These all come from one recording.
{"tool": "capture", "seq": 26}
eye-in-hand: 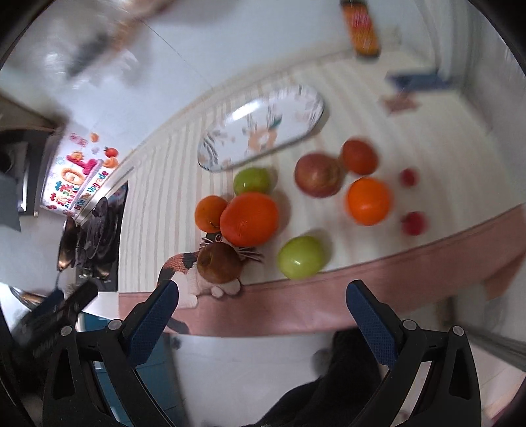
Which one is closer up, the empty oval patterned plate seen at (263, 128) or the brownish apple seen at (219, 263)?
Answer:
the brownish apple
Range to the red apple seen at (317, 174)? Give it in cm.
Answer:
25.4 cm
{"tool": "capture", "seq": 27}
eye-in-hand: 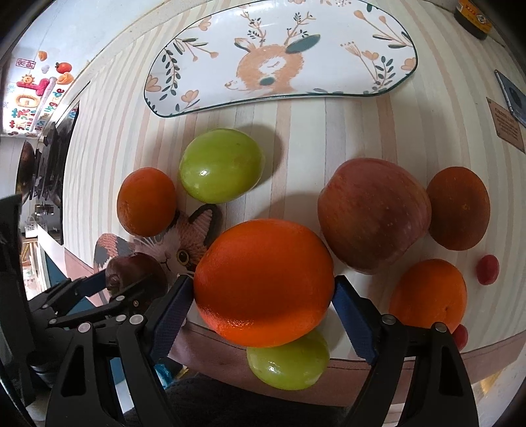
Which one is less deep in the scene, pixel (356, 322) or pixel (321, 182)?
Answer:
pixel (356, 322)
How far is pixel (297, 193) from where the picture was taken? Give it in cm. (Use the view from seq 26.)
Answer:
31.4 cm
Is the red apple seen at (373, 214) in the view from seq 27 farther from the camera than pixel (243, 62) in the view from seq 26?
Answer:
no
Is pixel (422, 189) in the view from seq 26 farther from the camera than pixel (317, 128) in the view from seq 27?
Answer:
yes
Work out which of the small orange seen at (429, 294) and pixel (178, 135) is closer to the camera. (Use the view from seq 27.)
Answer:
the small orange seen at (429, 294)
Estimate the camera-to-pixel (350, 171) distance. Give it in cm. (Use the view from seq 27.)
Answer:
9.5 cm
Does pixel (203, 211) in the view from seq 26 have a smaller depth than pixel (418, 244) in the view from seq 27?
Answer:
no
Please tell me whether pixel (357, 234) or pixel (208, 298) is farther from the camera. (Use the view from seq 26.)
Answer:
pixel (208, 298)
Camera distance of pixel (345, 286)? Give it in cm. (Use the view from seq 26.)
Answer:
24.4 cm
